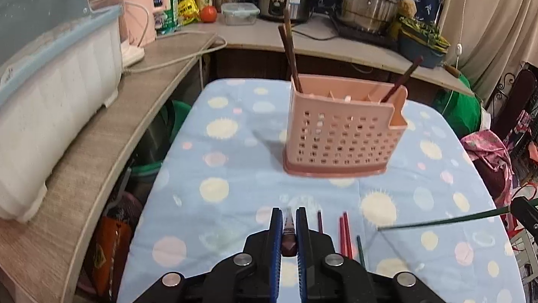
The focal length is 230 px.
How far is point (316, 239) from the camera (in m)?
0.09
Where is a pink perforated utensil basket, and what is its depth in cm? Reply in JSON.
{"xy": [335, 137], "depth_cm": 32.6}
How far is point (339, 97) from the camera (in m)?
0.35
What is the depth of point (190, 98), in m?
0.78
